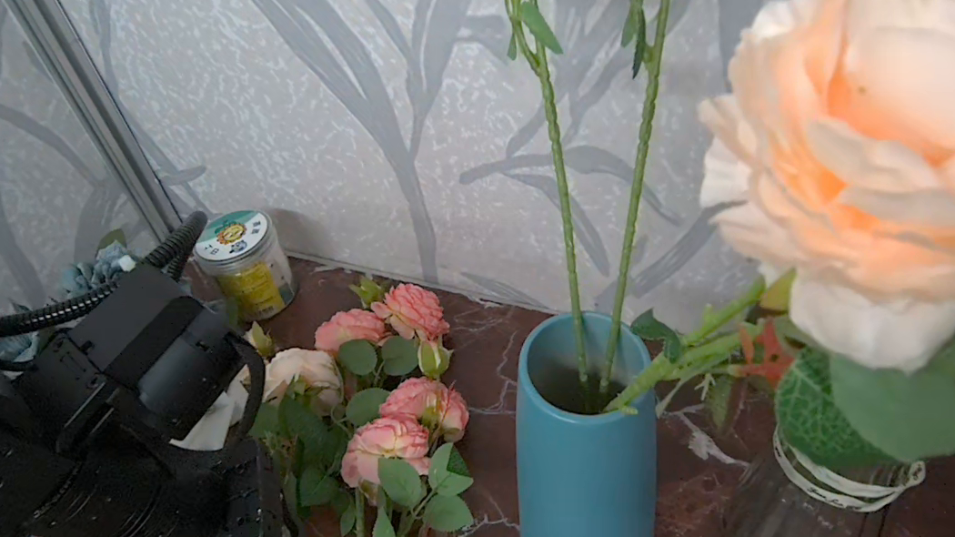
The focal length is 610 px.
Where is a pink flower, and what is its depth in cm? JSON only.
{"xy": [397, 438], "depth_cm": 49.0}
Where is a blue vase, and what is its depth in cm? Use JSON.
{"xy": [585, 461], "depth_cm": 32.3}
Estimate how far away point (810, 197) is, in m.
0.11
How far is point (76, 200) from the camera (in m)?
0.73
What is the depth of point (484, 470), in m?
0.54
